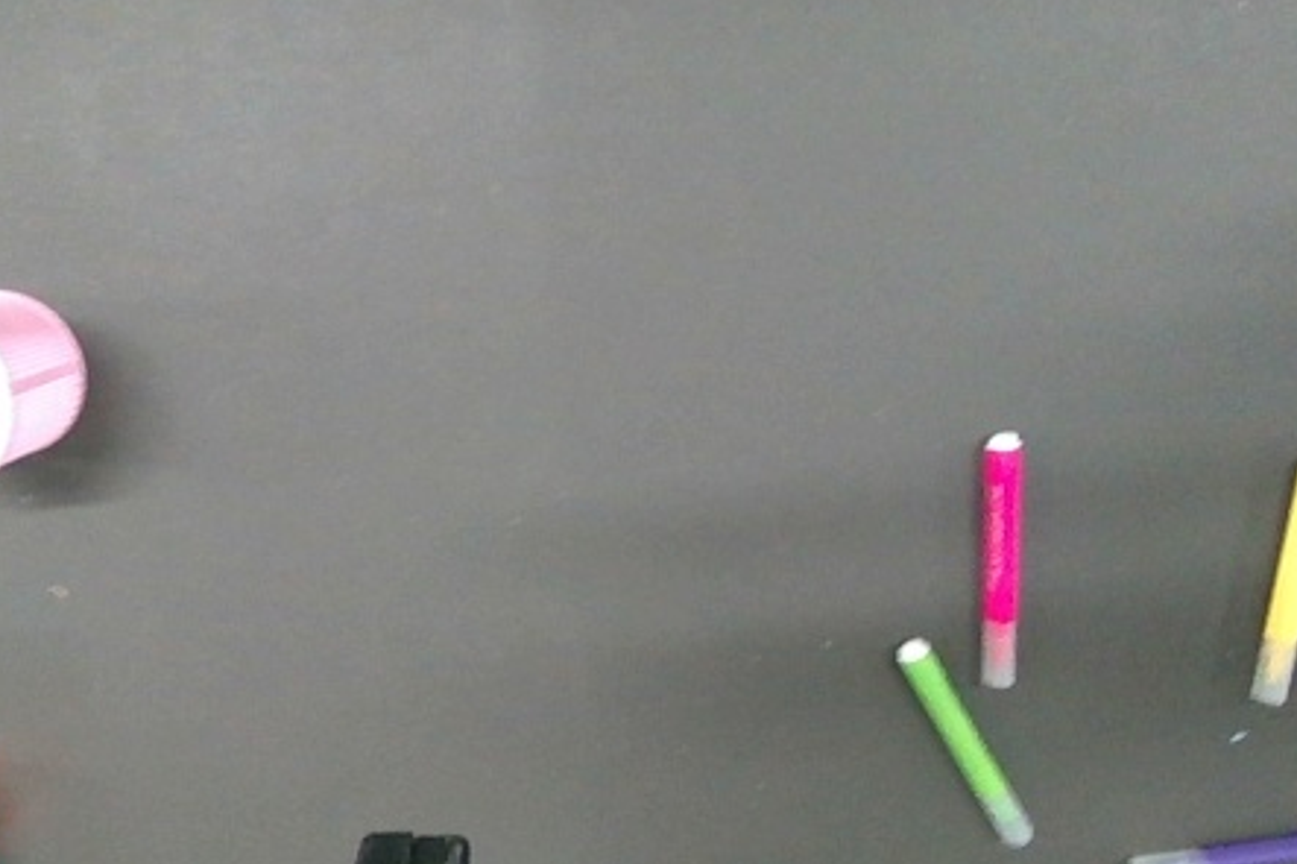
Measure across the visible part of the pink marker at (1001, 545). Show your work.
Physical size ~ 13.6 cm
Edge pixels: (998, 687), (1005, 432)
Size in pixels = sqrt((1005 - 998)**2 + (687 - 432)**2) = 255 px
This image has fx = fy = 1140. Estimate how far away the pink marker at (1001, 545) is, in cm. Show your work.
Distance from the camera = focal length * physical size / size in pixels = 1140 * 13.6 / 255 = 60.8 cm
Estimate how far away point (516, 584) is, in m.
0.587
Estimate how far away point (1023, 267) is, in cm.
54.6
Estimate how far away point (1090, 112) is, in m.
0.528
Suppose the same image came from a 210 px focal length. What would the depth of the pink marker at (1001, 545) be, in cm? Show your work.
Distance from the camera = focal length * physical size / size in pixels = 210 * 13.6 / 255 = 11.2 cm
